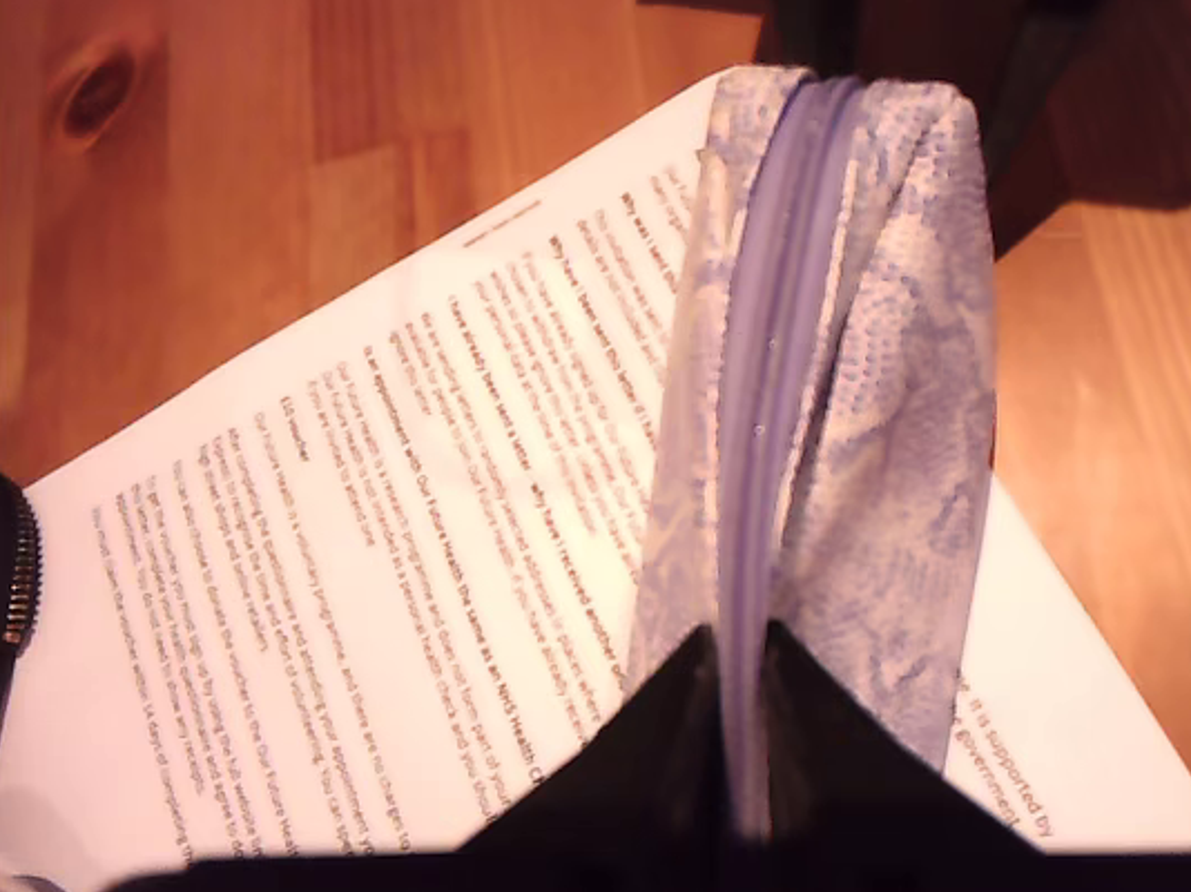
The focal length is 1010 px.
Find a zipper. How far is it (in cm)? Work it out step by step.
Pixel: (795, 199)
Opposite edges: (724, 763), (808, 83)
Apparent span = √((808 − 724)² + (763 − 83)²) = 685 px
Real span ≈ 9.6 cm
Distance from the camera = focal length × real span / apparent span = 1010 × 9.6 / 685 = 14.2 cm
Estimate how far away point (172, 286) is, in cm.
27.6
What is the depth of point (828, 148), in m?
0.143
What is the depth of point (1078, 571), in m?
0.198
